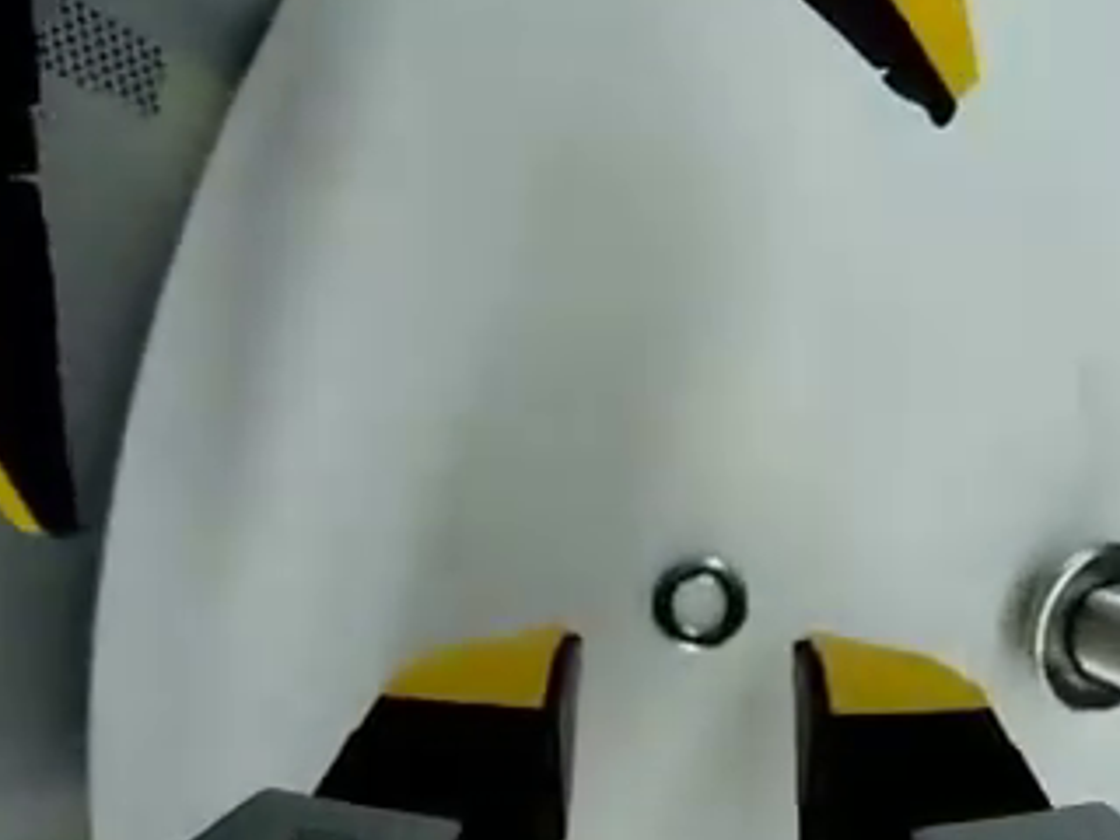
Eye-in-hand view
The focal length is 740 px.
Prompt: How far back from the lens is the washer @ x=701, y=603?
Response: about 5.6 inches

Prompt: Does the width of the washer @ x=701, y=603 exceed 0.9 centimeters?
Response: yep

